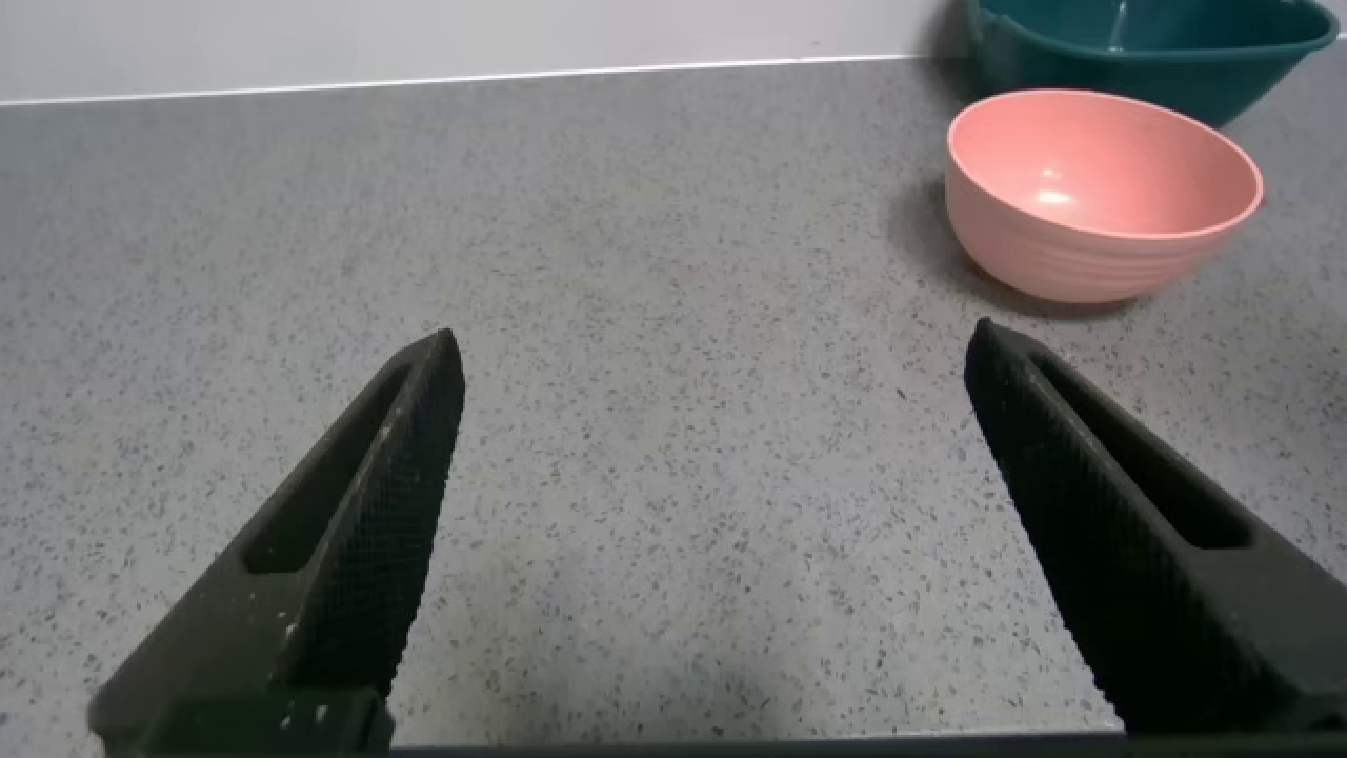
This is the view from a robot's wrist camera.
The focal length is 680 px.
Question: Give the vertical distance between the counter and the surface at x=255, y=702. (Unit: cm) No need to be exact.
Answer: 18 centimetres

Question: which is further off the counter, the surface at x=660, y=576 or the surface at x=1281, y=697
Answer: The surface at x=1281, y=697

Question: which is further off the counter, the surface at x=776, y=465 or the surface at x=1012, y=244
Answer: The surface at x=1012, y=244

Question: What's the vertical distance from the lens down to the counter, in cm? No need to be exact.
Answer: 25 centimetres

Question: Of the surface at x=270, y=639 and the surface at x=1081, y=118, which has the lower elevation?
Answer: The surface at x=1081, y=118

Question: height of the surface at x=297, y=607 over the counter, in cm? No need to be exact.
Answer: 18 centimetres

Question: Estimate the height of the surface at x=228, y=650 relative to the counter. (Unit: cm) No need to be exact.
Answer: 18 centimetres

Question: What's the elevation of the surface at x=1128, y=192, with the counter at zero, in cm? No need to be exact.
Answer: 3 centimetres

